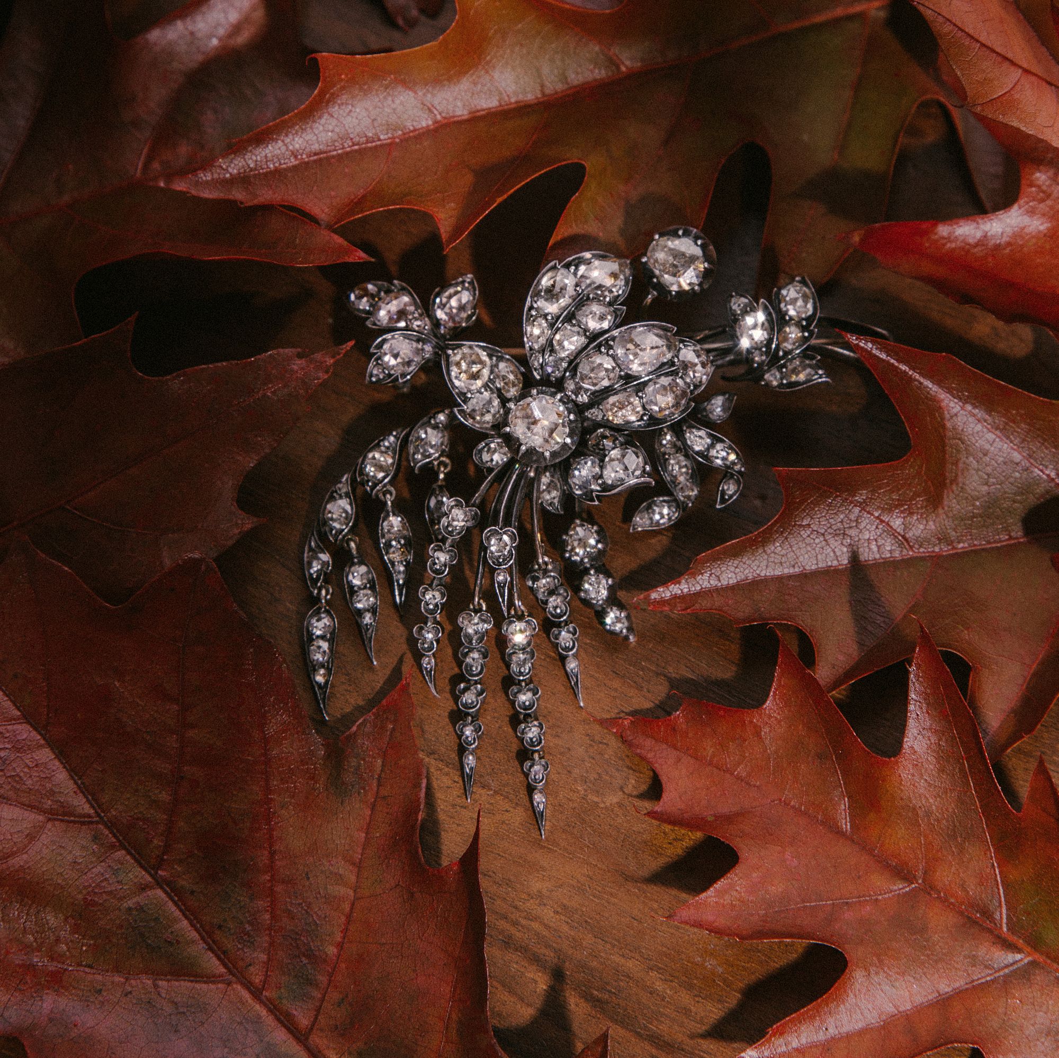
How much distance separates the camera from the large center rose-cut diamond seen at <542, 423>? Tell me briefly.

Maybe 17.4 centimeters.

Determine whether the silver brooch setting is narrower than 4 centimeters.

no

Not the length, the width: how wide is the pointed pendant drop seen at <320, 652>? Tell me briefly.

Maybe 0.4 centimeters.

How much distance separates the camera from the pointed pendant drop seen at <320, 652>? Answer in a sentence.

It's 17.8 centimeters away.

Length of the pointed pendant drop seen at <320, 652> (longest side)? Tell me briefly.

About 1.6 centimeters.

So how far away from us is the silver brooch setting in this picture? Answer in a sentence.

Its depth is about 17.8 centimeters.

